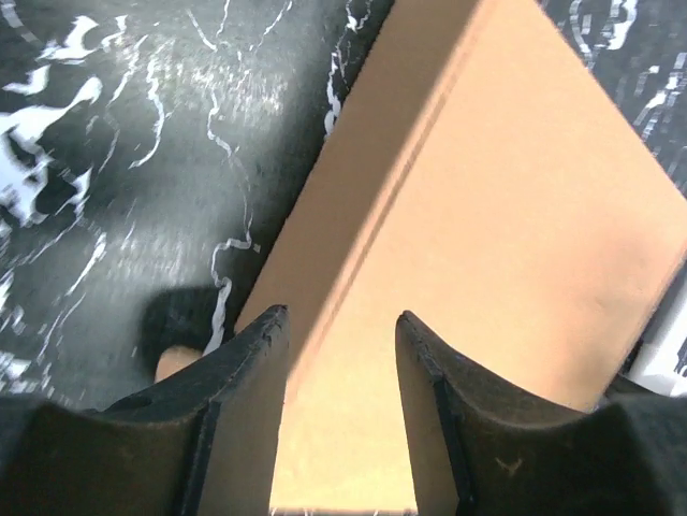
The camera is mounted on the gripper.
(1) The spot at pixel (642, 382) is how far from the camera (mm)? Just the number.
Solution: 468
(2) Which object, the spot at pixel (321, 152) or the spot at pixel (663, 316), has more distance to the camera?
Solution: spot at pixel (663, 316)
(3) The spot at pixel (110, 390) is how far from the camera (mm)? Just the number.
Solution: 212
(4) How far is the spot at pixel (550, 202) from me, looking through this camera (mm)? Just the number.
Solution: 223
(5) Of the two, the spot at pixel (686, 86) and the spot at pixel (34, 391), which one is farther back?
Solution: spot at pixel (686, 86)
